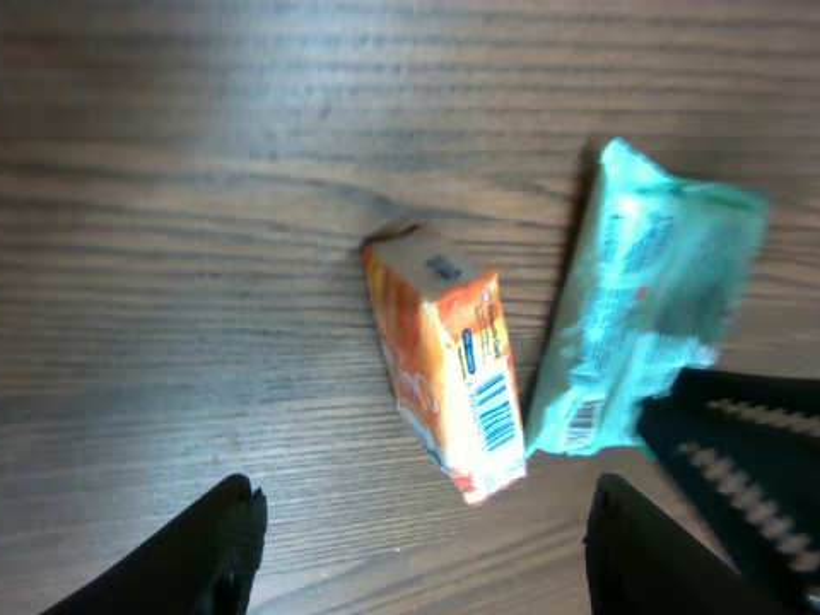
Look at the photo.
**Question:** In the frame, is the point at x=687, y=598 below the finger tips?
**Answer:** yes

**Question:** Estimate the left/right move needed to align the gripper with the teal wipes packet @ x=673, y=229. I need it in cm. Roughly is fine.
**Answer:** right 9

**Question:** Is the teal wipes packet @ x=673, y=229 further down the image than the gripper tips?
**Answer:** no

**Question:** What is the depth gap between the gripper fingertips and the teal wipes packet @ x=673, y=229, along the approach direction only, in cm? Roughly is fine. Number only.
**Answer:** 12

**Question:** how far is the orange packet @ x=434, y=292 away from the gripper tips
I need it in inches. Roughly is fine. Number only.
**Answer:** 2

